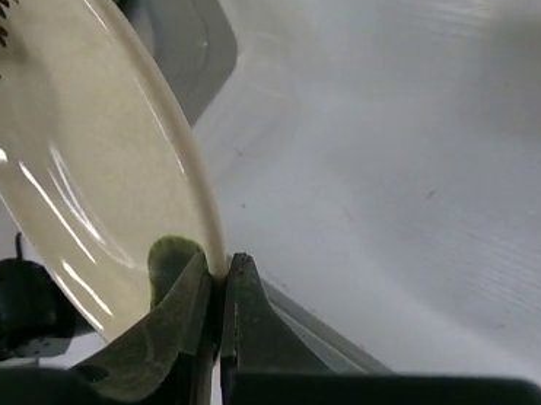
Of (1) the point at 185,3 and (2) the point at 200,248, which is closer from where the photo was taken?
(2) the point at 200,248

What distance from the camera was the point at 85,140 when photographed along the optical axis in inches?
6.98

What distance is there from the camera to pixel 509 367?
28.2 cm

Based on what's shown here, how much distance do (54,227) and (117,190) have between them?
0.167 ft

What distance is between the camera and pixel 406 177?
314mm

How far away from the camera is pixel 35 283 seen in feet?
1.676

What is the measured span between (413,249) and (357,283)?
0.158 ft

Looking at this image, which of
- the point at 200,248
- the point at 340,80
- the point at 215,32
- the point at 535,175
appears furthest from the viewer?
the point at 215,32

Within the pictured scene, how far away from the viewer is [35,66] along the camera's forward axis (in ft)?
0.572

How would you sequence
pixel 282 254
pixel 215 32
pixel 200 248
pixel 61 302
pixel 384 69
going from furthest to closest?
1. pixel 61 302
2. pixel 215 32
3. pixel 282 254
4. pixel 384 69
5. pixel 200 248

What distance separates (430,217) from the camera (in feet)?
1.002

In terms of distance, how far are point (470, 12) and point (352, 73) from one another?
0.078 meters

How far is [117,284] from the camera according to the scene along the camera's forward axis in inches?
7.74

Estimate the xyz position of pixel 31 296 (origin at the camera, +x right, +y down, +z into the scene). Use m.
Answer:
(-0.213, 0.084, 0.500)

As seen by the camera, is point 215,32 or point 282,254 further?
point 215,32

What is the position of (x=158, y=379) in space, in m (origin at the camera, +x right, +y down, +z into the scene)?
(-0.013, 0.021, 0.068)

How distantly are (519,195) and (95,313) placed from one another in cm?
19.3

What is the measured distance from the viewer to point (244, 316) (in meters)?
0.098

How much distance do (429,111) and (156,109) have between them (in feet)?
0.672

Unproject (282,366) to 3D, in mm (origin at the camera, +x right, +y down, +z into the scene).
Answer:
(1, 22, 77)

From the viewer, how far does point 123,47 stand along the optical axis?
4.80 inches
